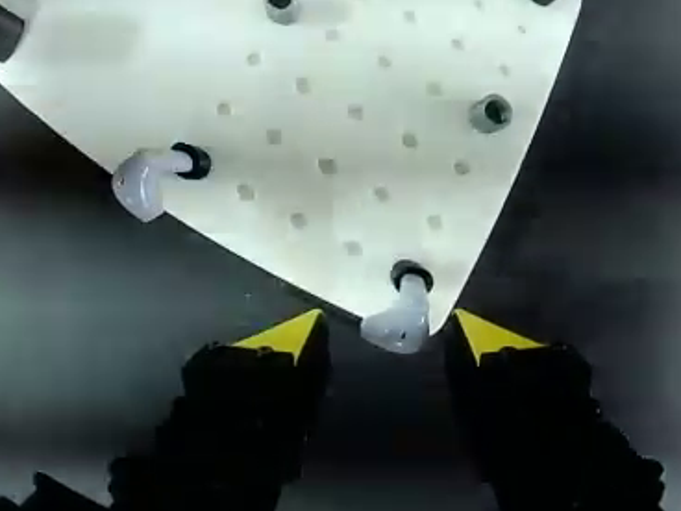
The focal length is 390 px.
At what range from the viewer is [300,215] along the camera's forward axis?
0.414 ft

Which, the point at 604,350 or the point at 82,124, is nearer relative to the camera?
the point at 82,124

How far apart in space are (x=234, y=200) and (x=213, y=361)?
2.17 inches

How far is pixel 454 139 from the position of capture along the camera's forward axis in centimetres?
12.3

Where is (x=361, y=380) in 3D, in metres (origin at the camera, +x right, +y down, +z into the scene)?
(0.007, 0.047, 0.142)

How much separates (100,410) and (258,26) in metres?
0.173

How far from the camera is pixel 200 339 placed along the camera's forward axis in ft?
0.455

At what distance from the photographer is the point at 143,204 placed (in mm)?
95

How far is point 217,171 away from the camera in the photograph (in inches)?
4.87

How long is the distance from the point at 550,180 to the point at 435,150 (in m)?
0.049

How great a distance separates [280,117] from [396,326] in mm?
75

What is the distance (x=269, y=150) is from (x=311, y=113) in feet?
0.060

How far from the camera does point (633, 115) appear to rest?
0.422ft

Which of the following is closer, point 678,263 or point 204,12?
point 204,12

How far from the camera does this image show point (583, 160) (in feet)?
0.430

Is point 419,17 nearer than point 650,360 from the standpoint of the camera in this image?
Yes

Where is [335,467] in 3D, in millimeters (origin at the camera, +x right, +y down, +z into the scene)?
(-5, 90, 149)

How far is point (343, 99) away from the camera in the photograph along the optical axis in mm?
121

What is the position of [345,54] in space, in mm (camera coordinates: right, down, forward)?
(0, -66, 118)

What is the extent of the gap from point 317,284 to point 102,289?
8.7 centimetres

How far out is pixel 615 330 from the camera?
143 mm
